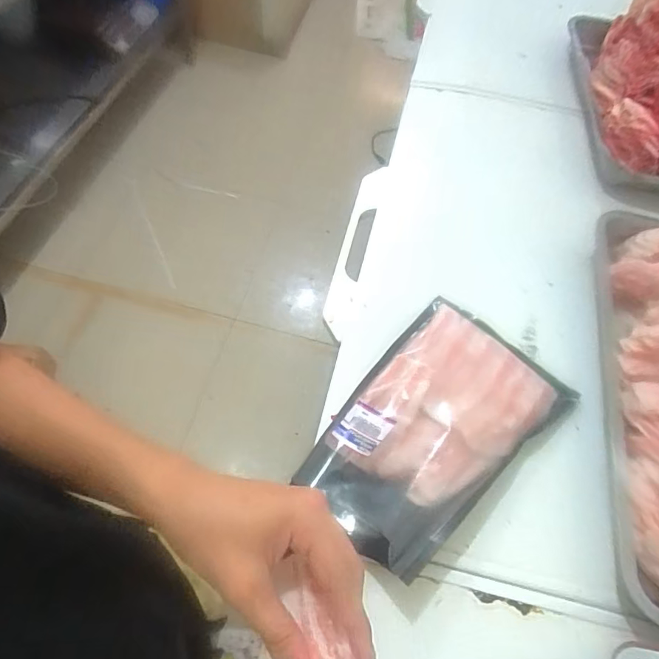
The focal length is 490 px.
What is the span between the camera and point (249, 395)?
5.640 ft

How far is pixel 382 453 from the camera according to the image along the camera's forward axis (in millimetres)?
507

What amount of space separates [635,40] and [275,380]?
1.332 meters

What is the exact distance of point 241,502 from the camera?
30.3 centimetres

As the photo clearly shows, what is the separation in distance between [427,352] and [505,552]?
0.706 ft

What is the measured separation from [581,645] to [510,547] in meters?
0.093

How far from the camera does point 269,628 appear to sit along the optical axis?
0.937ft

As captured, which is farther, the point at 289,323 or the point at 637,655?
the point at 289,323

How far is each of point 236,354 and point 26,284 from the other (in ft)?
2.508

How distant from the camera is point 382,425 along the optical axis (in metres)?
0.504

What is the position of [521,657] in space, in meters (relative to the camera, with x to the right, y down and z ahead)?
(0.169, 0.289, 0.432)

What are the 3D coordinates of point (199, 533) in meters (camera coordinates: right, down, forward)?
(-0.079, 0.124, 0.299)

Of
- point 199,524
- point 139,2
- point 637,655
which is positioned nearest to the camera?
point 199,524

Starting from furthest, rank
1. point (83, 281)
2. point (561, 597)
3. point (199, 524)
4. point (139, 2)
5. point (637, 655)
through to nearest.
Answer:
1. point (139, 2)
2. point (83, 281)
3. point (561, 597)
4. point (637, 655)
5. point (199, 524)

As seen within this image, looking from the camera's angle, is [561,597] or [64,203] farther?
[64,203]

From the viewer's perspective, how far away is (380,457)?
50.5 cm

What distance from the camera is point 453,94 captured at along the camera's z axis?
83.6 centimetres

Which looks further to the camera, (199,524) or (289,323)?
(289,323)

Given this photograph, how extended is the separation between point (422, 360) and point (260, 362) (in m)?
1.265

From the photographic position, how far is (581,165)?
889 mm

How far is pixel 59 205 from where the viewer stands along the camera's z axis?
1.794 meters

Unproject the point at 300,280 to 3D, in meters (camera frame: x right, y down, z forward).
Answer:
(-0.111, -0.187, 1.882)

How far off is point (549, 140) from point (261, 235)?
1.403 m
